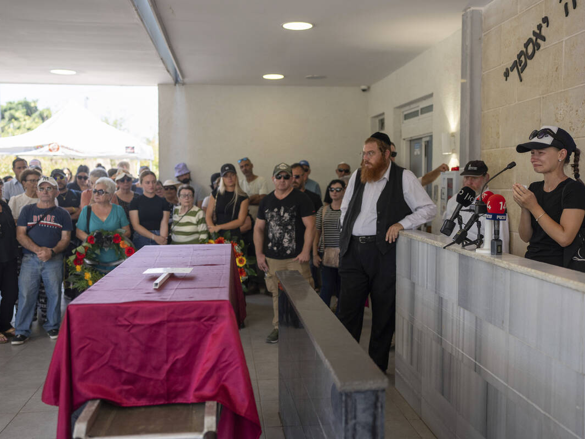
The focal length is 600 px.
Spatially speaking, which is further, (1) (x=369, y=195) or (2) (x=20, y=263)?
(2) (x=20, y=263)

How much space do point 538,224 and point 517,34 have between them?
255 centimetres

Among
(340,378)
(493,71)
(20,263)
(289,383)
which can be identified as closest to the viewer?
(340,378)

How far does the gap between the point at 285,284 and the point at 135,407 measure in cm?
116

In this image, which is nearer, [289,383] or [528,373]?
[528,373]

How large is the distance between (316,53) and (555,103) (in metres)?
3.87

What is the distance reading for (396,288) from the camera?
421 centimetres

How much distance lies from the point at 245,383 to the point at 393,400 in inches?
76.7

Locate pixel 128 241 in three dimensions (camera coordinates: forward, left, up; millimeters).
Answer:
(6093, 1665, -220)

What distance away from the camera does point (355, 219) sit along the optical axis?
4363 millimetres

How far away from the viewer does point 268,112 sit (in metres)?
10.5

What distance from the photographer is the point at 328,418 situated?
204cm

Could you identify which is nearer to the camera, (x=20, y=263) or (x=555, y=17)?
(x=555, y=17)

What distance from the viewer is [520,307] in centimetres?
237

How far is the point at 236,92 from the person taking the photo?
1039 cm

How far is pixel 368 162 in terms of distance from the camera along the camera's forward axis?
433 centimetres

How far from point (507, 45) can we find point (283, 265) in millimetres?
2796

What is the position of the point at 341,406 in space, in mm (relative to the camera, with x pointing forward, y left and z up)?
(1776, -147, -556)

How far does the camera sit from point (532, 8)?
15.7ft

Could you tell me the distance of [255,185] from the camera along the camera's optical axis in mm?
9043

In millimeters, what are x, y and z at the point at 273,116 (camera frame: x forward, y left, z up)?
(10492, 337, 1816)

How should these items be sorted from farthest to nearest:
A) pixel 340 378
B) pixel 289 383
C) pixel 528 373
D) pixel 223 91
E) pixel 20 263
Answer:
pixel 223 91, pixel 20 263, pixel 289 383, pixel 528 373, pixel 340 378

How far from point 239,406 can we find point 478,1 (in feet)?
14.7
